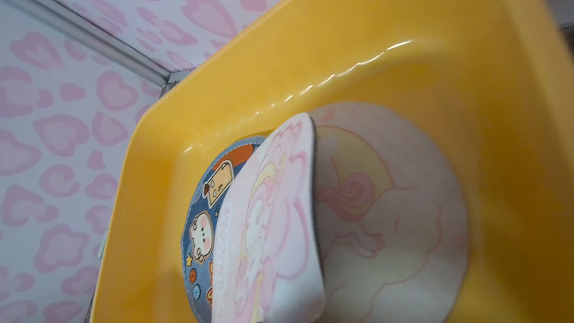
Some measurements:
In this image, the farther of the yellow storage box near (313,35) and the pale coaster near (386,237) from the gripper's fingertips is the yellow storage box.
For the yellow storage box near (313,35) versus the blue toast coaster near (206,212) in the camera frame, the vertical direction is up.
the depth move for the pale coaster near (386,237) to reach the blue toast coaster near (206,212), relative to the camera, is farther
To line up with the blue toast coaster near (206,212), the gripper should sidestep left.
